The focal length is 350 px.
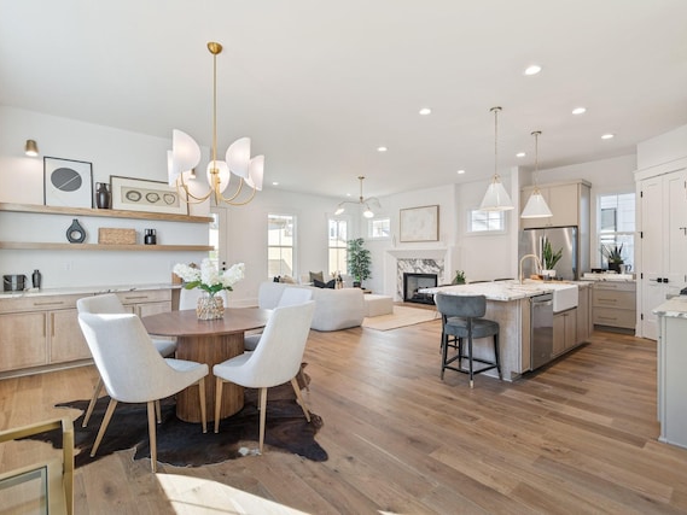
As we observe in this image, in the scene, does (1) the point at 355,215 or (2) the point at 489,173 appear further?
(1) the point at 355,215

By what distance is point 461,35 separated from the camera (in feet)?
8.63

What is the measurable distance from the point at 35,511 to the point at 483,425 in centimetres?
250

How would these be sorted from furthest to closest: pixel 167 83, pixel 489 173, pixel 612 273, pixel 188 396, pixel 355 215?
pixel 355 215 > pixel 489 173 > pixel 612 273 > pixel 167 83 > pixel 188 396

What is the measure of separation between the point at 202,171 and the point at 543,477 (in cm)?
511

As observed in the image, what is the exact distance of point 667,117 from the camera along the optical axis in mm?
4238

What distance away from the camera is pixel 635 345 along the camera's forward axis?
4.73m

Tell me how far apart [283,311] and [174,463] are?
1.10m

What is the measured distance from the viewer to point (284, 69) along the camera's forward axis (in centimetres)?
308

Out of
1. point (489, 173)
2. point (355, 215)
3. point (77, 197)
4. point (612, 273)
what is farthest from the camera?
point (355, 215)

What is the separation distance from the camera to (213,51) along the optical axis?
276 cm

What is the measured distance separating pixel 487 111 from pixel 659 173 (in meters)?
2.79

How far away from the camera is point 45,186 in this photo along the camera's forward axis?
4.05m

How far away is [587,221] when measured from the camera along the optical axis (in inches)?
241

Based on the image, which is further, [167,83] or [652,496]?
[167,83]

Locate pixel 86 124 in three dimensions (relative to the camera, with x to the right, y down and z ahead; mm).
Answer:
(-3168, -1634, 4297)

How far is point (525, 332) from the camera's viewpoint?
3.46 metres

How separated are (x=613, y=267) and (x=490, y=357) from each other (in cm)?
390

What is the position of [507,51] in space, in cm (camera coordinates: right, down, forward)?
(132, -166, 284)

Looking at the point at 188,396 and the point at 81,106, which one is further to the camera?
the point at 81,106

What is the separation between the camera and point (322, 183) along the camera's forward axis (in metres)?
7.90

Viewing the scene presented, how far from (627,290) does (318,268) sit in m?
6.43

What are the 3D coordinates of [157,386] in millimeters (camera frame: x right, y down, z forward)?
(-1107, 769, 2080)
